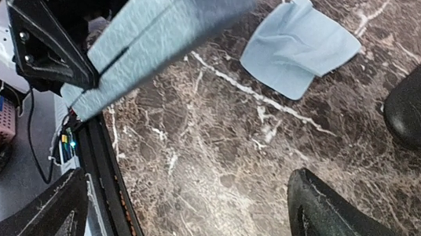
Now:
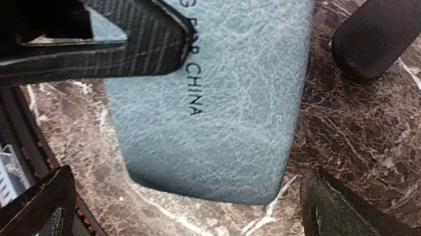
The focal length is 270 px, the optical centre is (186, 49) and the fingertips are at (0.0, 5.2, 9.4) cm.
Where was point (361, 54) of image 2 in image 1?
[411, 118]
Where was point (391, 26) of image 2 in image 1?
out of view
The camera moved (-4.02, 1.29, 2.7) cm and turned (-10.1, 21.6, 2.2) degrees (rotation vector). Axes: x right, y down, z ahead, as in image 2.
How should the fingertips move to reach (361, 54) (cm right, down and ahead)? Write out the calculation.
Same point in image 1: (411, 118)
Lens distortion: too large to triangulate
Depth by eye ≈ 20.0 cm
Right of the camera ≈ 15.2 cm
Down from the camera ≈ 0.4 cm
Offset = (right, down, depth) − fingertips = (15.2, 0.4, 20.0) − (0.0, 5.2, 9.4) = (15.2, -4.8, 10.6) cm
Between the fingers? no
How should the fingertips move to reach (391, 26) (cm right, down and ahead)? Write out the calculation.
Same point in image 1: out of view, so can't triangulate
Depth by eye ≈ 19.6 cm
Right of the camera ≈ 18.7 cm
Down from the camera ≈ -2.2 cm
Offset = (right, down, depth) − fingertips = (18.7, -2.2, 19.6) − (0.0, 5.2, 9.4) = (18.7, -7.4, 10.2) cm
Between the fingers? no
